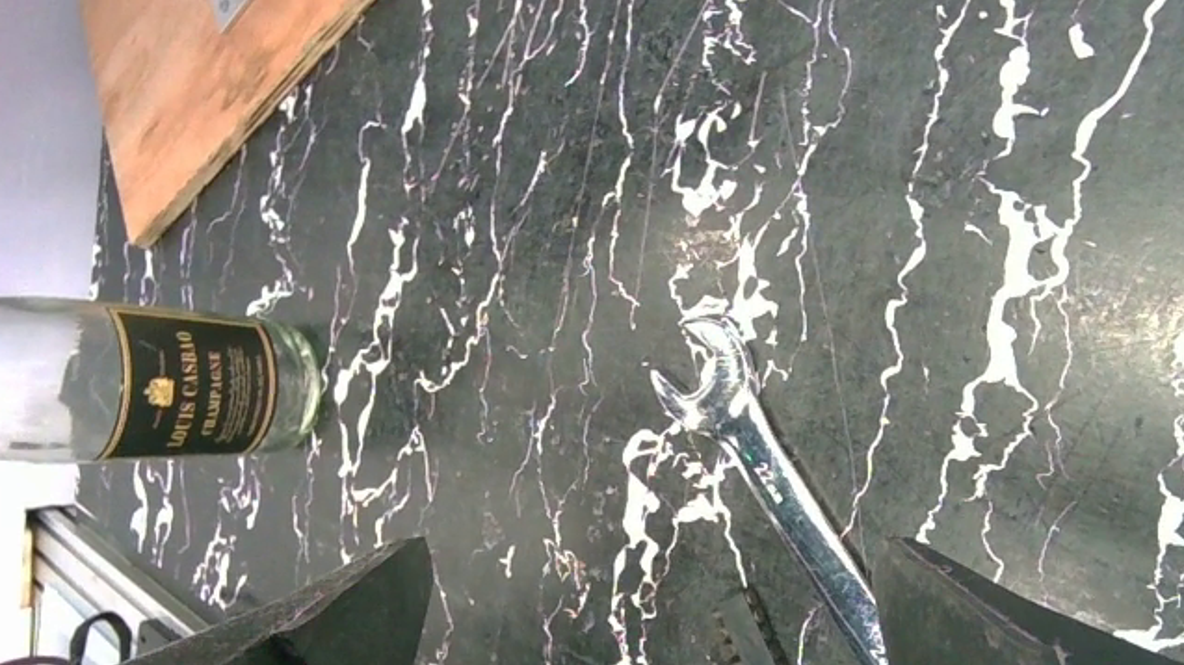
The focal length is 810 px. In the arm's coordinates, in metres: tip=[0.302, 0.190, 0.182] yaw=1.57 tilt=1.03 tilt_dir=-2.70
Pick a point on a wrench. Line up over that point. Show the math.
Wrench: pixel (716, 409)
Going straight down, the gripper lands at: (905, 498)
Gap right in the picture ≈ -0.072 m
Gap up in the picture ≈ 0.034 m
Picture right, in the arm's axes = (cos(yaw), sin(yaw)) = (cos(1.57), sin(1.57)) = (0.001, 1.000)
Picture up, in the arm's axes = (-sin(yaw), cos(yaw)) = (-1.000, 0.001)
Move = gap right × picture right + gap up × picture up = -0.072 × (0.001, 1.000) + 0.034 × (-1.000, 0.001) = (-0.034, -0.072) m
Goal = tip + move = (0.302, 0.190) + (-0.034, -0.072) = (0.268, 0.118) m
Length of the move = √((-0.034)² + (-0.072)²) = 0.080 m
Already lined up (within 0.02 m)? 0.080 ≥ 0.02, so no
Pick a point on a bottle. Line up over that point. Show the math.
Bottle: pixel (49, 381)
Going straight down, the gripper lands at: (905, 498)
Gap right in the picture ≈ -0.351 m
Gap up in the picture ≈ 0.053 m
Picture right, in the arm's axes = (cos(yaw), sin(yaw)) = (cos(1.57), sin(1.57)) = (0.001, 1.000)
Picture up, in the arm's axes = (-sin(yaw), cos(yaw)) = (-1.000, 0.001)
Move = gap right × picture right + gap up × picture up = -0.351 × (0.001, 1.000) + 0.053 × (-1.000, 0.001) = (-0.053, -0.351) m
Goal = tip + move = (0.302, 0.190) + (-0.053, -0.351) = (0.249, -0.161) m
Length of the move = √((-0.053)² + (-0.351)²) = 0.355 m
Already lined up (within 0.02 m)? 0.355 ≥ 0.02, so no
